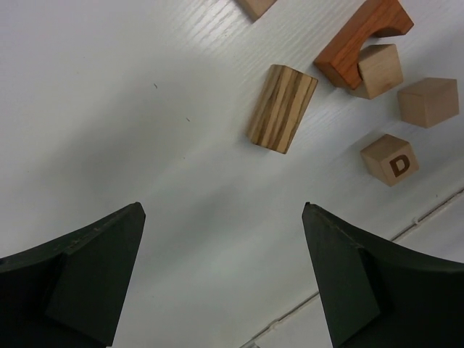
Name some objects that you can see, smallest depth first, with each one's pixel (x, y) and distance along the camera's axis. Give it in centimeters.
- reddish-brown wooden arch block: [338, 61], 19.9 cm
- wooden cube: [287, 93], 20.3 cm
- wooden cube: [379, 66], 20.4 cm
- wooden cube: [427, 103], 22.1 cm
- wooden cube: [391, 159], 23.6 cm

